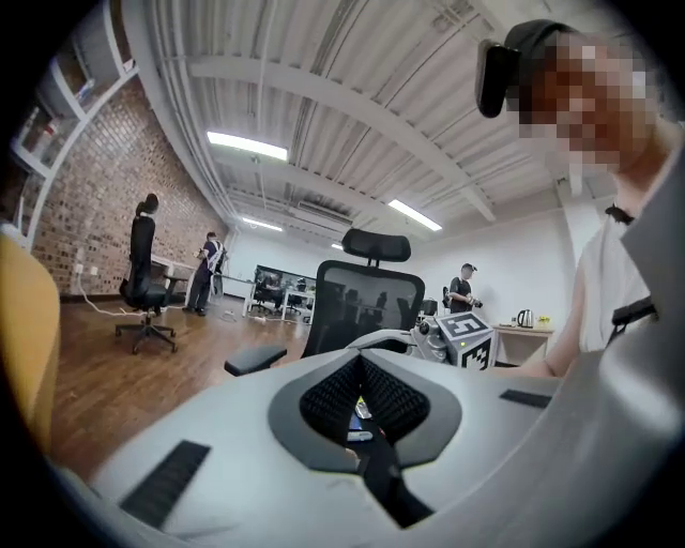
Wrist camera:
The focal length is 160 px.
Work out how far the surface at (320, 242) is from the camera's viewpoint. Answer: approx. 16.0 feet
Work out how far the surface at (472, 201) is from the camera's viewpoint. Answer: approx. 7.2 feet
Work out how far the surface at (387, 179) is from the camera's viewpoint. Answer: approx. 8.5 feet
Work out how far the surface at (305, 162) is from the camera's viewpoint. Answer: approx. 8.1 feet
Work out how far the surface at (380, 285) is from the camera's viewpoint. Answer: approx. 2.5 feet
